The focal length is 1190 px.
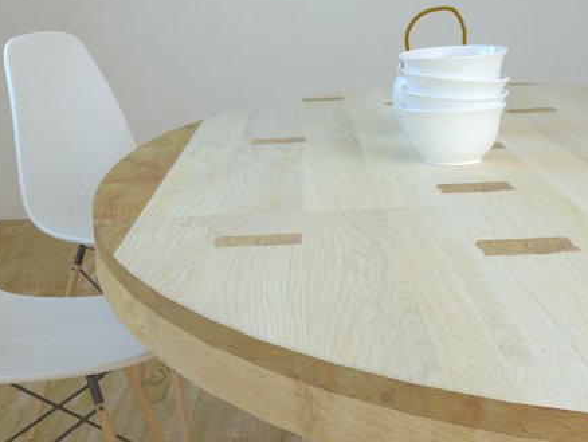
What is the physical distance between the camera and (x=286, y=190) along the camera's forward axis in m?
1.53

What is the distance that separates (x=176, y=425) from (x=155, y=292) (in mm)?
1726

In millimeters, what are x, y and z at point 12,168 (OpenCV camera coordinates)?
(-1234, -230, 5186)

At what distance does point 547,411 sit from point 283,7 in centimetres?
441

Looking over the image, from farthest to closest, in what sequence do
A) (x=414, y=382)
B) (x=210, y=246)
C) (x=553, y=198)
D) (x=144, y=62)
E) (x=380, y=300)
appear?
(x=144, y=62), (x=553, y=198), (x=210, y=246), (x=380, y=300), (x=414, y=382)

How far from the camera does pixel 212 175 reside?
5.49 ft

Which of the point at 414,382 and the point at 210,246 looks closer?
the point at 414,382

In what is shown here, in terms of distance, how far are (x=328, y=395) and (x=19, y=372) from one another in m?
0.92

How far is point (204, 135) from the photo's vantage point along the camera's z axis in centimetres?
211

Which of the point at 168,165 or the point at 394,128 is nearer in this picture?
the point at 168,165

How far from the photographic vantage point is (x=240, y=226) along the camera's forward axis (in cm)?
132

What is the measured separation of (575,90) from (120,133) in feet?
3.53

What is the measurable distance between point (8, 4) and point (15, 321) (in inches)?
132

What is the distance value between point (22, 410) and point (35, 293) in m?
1.11

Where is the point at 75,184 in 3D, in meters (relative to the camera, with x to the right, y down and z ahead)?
(-0.50, -0.08, 2.74)

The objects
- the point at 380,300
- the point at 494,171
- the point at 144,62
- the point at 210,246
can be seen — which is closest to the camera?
the point at 380,300

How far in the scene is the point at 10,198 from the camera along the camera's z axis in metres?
5.21

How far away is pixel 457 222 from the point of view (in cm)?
129

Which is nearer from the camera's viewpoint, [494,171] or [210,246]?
[210,246]

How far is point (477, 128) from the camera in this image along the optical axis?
1622 mm

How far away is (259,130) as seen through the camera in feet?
6.98

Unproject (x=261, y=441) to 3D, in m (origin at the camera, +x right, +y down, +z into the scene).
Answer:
(-0.07, 0.48, 2.63)

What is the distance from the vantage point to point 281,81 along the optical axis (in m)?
5.10
